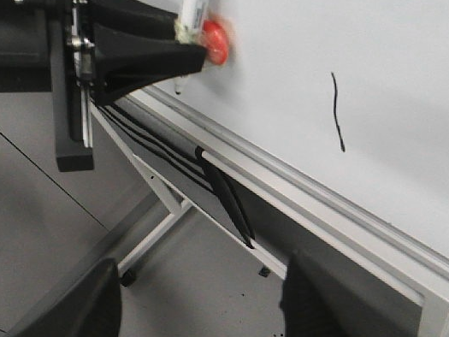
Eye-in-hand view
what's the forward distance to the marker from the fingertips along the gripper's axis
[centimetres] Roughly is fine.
17
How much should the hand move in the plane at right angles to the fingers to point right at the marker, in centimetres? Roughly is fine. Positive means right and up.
(-1, 6)
